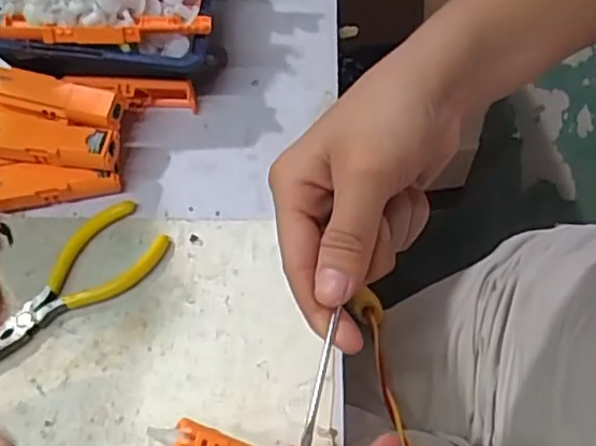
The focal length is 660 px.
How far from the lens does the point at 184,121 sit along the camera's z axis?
41.0 cm

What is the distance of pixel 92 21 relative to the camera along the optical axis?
14.25 inches

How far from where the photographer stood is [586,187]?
113.8cm

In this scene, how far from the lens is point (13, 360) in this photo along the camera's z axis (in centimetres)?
34.3

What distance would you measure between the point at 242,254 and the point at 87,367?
0.102 m

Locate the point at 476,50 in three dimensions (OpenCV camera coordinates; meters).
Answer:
(0.077, -0.074, 0.288)

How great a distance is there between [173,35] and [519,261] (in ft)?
0.914

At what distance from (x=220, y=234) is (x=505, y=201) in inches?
33.00

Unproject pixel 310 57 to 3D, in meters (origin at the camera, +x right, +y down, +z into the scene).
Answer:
(0.008, -0.107, 0.427)

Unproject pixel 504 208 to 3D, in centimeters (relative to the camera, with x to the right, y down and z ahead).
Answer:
(34.0, -2.4, 110.8)

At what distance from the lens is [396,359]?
462mm

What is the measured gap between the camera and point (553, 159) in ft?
3.763

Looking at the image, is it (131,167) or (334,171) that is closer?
(334,171)

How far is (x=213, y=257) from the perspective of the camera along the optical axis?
1.202 ft

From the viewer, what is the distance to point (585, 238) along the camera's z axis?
0.477m

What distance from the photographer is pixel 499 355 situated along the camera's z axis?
1.417ft

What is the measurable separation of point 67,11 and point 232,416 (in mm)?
236

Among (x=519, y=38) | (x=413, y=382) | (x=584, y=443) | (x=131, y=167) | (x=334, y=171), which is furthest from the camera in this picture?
(x=413, y=382)

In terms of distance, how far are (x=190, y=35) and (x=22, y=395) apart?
216 millimetres

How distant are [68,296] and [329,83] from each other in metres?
0.205

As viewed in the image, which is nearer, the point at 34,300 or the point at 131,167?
the point at 34,300

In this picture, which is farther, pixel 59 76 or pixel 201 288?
pixel 59 76

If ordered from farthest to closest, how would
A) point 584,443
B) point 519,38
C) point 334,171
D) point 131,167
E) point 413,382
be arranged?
point 413,382 > point 131,167 > point 584,443 > point 519,38 > point 334,171
